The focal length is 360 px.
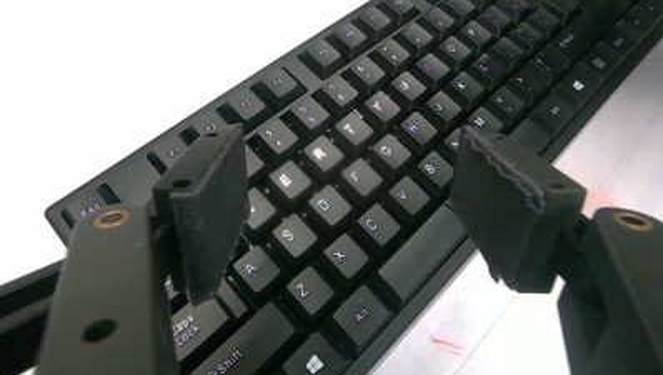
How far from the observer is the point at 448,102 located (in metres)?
0.17

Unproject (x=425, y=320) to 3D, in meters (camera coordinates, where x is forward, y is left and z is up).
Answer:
(0.152, -0.039, -0.056)

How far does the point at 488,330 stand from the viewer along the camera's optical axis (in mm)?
153

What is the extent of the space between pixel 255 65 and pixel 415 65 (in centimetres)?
8.6

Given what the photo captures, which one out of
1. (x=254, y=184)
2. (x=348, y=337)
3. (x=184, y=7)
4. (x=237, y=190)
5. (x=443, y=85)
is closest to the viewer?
(x=237, y=190)

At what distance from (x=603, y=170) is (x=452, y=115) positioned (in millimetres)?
94

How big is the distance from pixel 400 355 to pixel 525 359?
0.173 ft

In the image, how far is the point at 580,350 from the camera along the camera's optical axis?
0.07 metres

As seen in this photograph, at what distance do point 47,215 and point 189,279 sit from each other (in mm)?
95

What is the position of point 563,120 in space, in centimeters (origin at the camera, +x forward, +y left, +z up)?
(17.9, -11.5, 3.3)

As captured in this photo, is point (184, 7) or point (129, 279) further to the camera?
point (184, 7)

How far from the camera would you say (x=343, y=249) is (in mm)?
141

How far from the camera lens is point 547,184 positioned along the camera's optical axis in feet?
0.25

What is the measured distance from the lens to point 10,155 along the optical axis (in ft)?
0.53

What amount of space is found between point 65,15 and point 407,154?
0.20 m

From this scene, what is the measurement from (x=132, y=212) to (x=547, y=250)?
8.9cm

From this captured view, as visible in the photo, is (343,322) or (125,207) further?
(343,322)

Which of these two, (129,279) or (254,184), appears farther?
(254,184)

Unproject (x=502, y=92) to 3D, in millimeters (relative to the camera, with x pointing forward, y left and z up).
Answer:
(180, -85, 47)

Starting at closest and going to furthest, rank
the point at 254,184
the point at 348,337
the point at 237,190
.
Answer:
the point at 237,190 → the point at 348,337 → the point at 254,184

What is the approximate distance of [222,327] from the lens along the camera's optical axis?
0.13 m

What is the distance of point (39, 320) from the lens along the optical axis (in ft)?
0.20

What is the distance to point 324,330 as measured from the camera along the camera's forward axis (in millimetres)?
131
